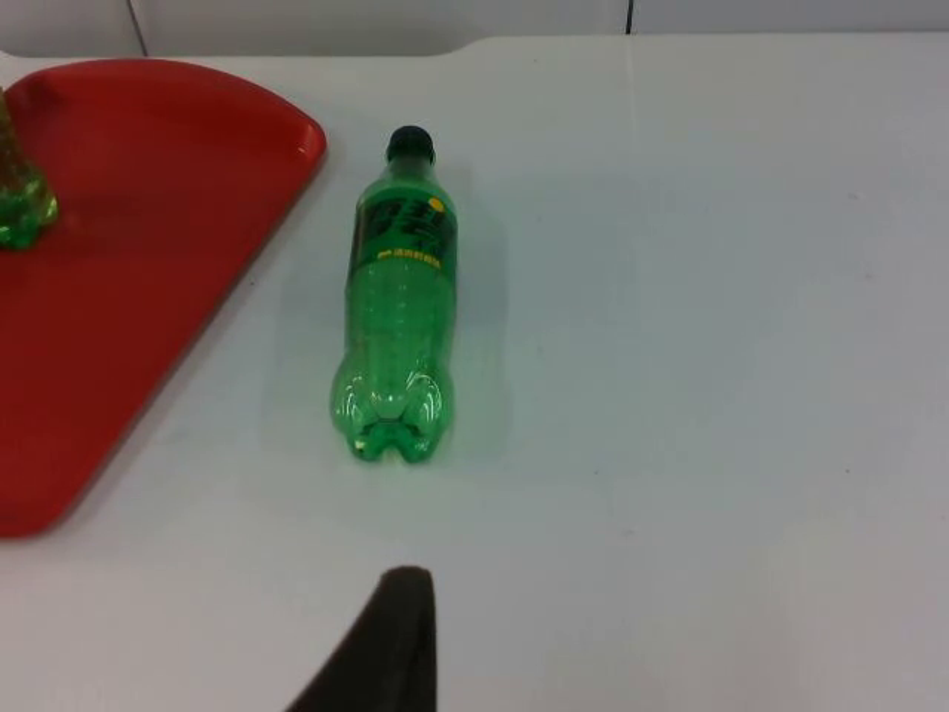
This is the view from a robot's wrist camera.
how wide would u say the bottle at (393, 396) is
Answer in m. No need to be exact. Tell me briefly.

About 0.06m.

How far are the bottle at (393, 396) and the red tray at (175, 163) from each other? Answer in m. No need to be exact. Tell me briefly.

Close to 0.30m.

